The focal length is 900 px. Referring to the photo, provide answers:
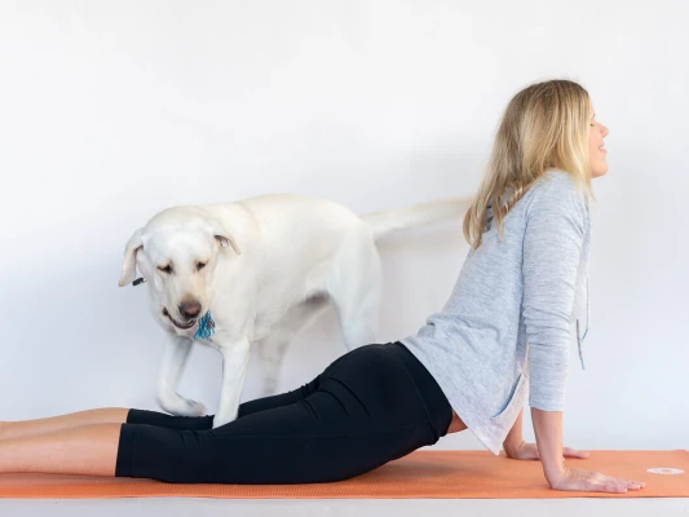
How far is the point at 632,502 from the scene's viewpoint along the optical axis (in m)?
2.09

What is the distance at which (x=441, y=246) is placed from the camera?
3451 mm

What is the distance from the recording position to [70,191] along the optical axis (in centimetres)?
342

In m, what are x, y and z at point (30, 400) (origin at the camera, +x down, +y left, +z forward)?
(0.55, 1.22, 3.48)

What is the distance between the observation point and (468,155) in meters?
3.42

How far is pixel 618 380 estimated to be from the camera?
3445 mm

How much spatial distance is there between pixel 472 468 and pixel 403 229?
0.95 m

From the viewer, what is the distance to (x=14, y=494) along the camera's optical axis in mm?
2072

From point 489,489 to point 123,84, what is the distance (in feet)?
6.81

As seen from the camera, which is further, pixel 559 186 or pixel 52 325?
pixel 52 325

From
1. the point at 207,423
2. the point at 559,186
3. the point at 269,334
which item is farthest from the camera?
the point at 269,334

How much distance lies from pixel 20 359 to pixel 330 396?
174 centimetres

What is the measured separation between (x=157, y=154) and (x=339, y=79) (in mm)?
747

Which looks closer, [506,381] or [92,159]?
[506,381]

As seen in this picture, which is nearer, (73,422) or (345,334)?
(73,422)

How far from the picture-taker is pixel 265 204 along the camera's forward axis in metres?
2.90

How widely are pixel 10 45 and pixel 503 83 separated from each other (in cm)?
187

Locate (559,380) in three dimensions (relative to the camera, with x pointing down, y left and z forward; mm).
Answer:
(282, -494, 2090)

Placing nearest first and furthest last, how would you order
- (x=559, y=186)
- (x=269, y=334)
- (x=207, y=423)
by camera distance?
(x=559, y=186), (x=207, y=423), (x=269, y=334)

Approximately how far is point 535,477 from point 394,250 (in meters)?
1.26

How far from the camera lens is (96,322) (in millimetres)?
3480

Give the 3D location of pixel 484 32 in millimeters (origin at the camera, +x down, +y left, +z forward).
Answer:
(-848, -525, 3403)

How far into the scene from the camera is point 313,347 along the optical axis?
3.49 m
